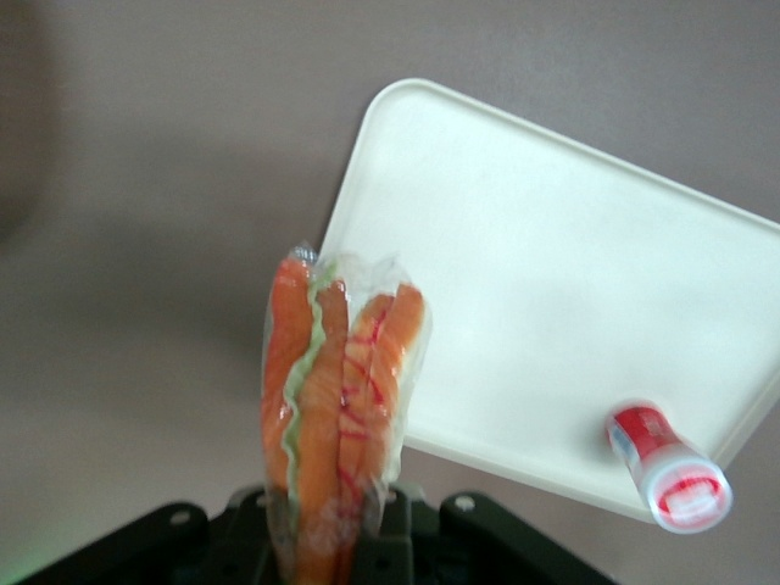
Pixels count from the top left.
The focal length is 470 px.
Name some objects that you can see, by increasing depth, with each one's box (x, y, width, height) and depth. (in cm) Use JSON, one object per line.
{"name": "red and white bottle", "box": [606, 402, 126, 132], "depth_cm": 33.8}
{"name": "white tray", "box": [323, 79, 457, 443], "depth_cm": 36.6}

